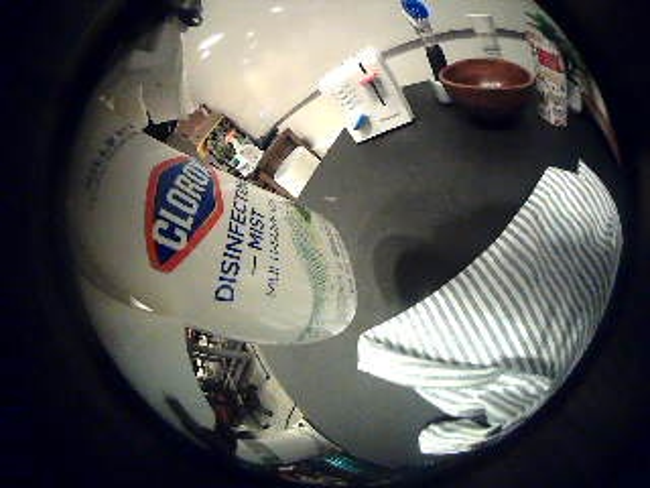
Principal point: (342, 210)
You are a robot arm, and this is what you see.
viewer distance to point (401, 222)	214 mm
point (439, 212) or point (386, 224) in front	Point (439, 212)
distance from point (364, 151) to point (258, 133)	1496 mm
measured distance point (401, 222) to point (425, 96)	385 mm
